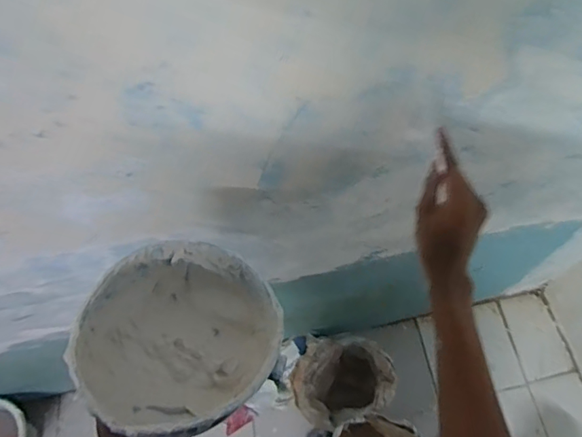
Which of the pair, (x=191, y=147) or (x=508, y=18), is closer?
(x=508, y=18)

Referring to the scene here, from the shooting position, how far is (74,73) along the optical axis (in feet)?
1.43

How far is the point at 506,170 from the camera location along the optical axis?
727 mm

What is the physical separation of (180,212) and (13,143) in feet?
0.75

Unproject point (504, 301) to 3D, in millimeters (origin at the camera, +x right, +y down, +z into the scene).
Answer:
(799, 307, 1681)

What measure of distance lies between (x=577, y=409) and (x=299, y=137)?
1.60 metres

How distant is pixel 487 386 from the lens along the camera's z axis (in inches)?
18.51

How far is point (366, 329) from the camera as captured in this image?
1561 mm

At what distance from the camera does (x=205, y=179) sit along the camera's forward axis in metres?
0.61

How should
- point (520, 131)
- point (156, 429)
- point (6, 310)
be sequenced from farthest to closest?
point (6, 310)
point (520, 131)
point (156, 429)

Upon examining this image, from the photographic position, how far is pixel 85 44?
409 mm

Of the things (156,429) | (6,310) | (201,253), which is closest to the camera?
(156,429)

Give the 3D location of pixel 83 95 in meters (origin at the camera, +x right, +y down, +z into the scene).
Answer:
(-0.198, -0.120, 0.458)

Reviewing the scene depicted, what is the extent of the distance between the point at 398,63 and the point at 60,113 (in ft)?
1.14

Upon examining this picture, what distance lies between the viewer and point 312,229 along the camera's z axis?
31.57 inches

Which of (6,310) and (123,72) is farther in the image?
(6,310)

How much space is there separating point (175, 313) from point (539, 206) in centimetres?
75.2

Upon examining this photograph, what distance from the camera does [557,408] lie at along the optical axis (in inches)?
62.73

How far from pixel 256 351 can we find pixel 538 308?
1.49 metres

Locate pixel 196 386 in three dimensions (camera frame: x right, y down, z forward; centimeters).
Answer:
(-9.5, 17.1, 51.3)

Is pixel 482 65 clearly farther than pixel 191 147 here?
No

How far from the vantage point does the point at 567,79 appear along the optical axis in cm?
52.8

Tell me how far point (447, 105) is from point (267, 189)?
272mm
